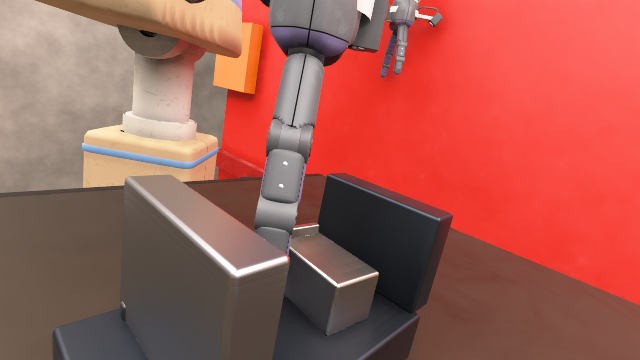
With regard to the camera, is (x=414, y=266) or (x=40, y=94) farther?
(x=40, y=94)

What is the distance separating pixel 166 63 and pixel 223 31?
0.387 feet

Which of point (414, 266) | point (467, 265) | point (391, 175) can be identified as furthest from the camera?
point (391, 175)

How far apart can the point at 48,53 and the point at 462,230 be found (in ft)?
6.938

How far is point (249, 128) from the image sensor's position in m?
1.296

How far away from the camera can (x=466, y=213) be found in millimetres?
751

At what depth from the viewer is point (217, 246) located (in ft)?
0.276

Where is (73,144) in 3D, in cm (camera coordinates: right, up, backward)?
(-141.4, 20.4, -191.0)

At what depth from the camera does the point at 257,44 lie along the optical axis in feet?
3.930

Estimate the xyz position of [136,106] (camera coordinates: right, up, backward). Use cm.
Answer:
(-32.2, 12.9, -58.4)

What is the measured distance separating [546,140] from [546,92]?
0.300 feet

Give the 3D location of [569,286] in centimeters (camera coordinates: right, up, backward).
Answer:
(23.1, -9.9, -30.9)

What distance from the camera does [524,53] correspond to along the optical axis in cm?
65.7

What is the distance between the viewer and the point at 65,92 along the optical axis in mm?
1812

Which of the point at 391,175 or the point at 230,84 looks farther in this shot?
the point at 230,84

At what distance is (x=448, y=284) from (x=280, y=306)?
21.9 centimetres

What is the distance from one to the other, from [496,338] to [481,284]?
73 millimetres

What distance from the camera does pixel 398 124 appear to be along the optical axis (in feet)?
2.805

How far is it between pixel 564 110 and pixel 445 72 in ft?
0.823

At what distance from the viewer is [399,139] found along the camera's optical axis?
85.5 cm

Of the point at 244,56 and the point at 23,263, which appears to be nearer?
the point at 23,263

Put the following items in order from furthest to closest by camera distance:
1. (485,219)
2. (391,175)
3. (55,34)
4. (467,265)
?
(55,34) > (391,175) > (485,219) > (467,265)

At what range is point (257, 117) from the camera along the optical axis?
125.7cm
